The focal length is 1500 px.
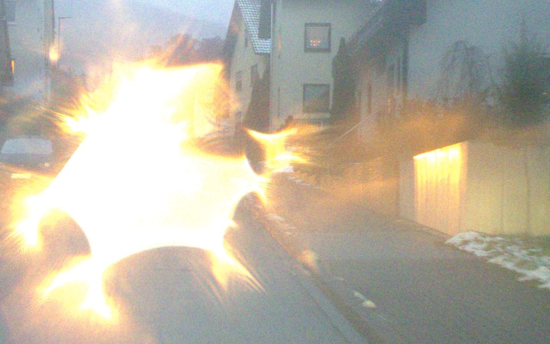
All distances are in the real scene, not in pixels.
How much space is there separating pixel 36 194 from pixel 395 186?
46.9ft

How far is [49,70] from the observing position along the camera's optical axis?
77026mm

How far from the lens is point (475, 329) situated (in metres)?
11.2

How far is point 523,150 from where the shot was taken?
20.7 metres

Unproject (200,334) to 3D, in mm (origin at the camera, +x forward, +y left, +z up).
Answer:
(11715, 582, -1261)

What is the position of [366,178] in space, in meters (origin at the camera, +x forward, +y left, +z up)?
(32.48, -1.98, -0.14)

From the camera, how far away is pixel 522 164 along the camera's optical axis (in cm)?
2068

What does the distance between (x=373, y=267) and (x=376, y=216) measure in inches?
407

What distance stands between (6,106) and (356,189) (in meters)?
31.3

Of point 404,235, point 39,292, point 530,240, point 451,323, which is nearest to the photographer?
point 451,323

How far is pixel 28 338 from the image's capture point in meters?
11.1

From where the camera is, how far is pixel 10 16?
6861cm

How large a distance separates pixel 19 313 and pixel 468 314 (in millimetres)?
3860

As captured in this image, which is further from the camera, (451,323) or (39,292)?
(39,292)

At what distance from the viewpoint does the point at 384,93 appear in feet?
147

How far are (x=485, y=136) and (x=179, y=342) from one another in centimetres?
1400

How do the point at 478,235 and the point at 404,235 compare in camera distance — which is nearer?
the point at 478,235

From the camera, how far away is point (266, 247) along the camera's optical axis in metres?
21.0

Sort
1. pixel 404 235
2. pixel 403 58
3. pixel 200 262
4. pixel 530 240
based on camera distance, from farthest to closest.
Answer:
pixel 403 58
pixel 404 235
pixel 530 240
pixel 200 262

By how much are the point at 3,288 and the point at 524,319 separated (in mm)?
5766

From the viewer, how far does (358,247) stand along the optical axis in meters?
19.7

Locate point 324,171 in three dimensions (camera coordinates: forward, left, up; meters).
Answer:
(44.48, -1.45, 0.03)

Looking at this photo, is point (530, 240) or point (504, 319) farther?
point (530, 240)
